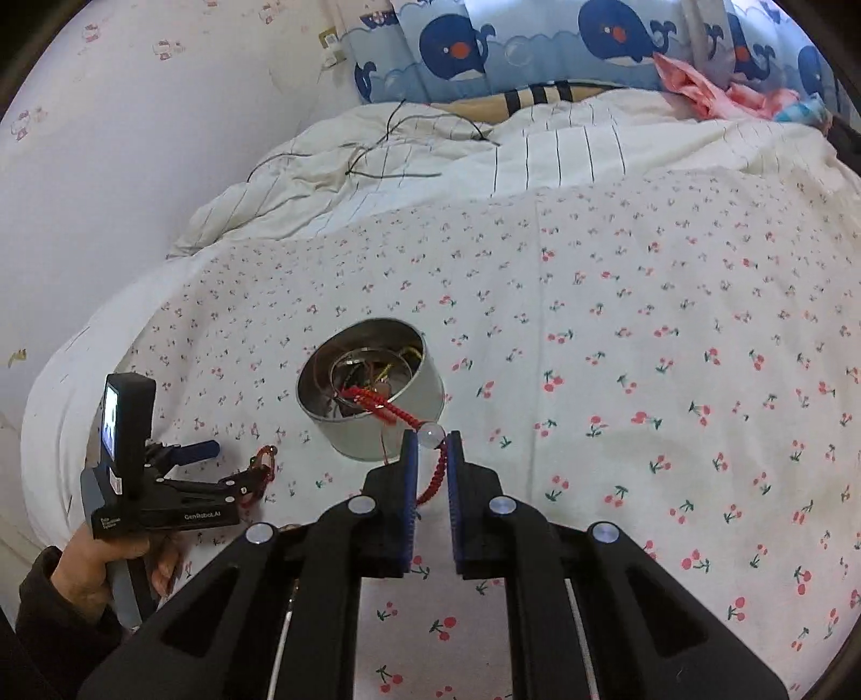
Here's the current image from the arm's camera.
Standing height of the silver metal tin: 4.2 centimeters
